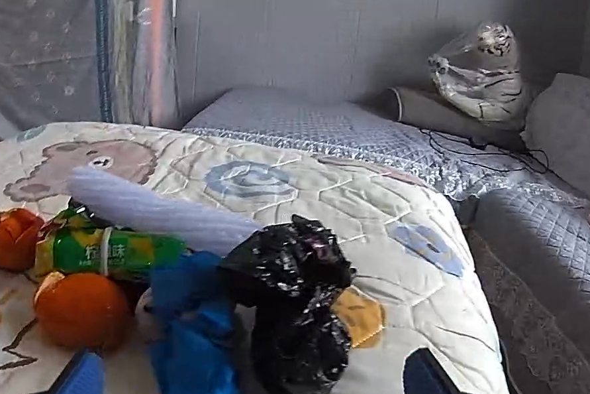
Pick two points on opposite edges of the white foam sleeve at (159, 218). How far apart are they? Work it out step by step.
Physical size ≈ 2.6 cm
Opposite edges: (154, 235), (166, 197)
Size in the image = √((166 − 154)² + (235 − 197)²) = 40 px
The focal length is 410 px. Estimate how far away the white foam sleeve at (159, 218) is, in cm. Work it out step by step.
Depth = focal length × physical size ÷ size in the image = 410 × 2.6 ÷ 40 = 26.6 cm
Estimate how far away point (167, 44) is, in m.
1.53
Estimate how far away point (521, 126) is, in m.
1.63
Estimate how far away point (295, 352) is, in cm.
19.3
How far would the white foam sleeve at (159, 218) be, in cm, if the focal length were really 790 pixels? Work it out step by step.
Depth = focal length × physical size ÷ size in the image = 790 × 2.6 ÷ 40 = 51.4 cm
